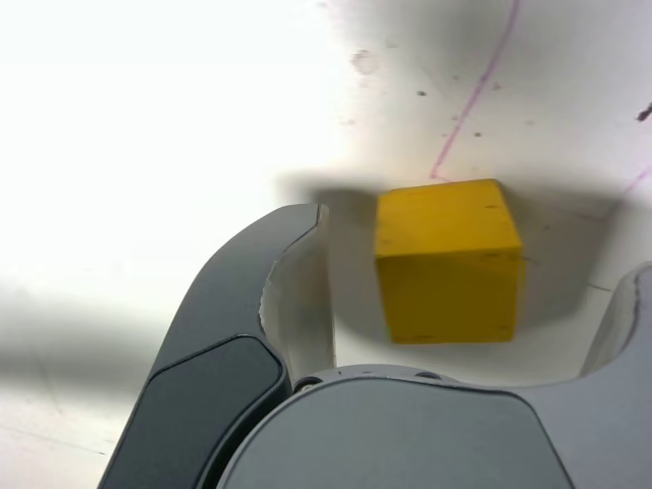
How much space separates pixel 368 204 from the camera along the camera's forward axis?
152mm

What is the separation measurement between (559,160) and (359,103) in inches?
2.71

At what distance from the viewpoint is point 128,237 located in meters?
0.18

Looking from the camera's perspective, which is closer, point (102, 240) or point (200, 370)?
point (200, 370)

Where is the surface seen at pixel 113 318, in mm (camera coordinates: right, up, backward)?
(-118, -41, -223)

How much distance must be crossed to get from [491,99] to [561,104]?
0.02m

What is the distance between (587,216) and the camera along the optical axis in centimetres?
14.0

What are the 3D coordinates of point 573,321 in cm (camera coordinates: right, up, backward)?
(10.8, -3.3, -17.1)

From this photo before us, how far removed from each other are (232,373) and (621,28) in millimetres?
131

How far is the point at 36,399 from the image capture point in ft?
0.99

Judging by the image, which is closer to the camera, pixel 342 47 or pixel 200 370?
pixel 200 370

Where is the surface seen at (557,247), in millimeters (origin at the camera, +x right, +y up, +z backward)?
(89, -1, -150)

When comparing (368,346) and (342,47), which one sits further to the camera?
(368,346)

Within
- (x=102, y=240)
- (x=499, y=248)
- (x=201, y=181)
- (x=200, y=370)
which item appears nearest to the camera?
(x=200, y=370)

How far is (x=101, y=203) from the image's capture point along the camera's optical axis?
0.567 feet

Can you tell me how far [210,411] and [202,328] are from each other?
0.02m

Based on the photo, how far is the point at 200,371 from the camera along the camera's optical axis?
0.07 meters

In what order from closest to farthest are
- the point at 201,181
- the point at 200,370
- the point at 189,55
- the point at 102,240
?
the point at 200,370, the point at 189,55, the point at 201,181, the point at 102,240

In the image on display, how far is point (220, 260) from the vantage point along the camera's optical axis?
0.10 meters

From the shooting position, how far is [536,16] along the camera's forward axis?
0.11 metres

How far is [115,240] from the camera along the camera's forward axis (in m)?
0.18

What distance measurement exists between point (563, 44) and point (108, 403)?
0.33 meters
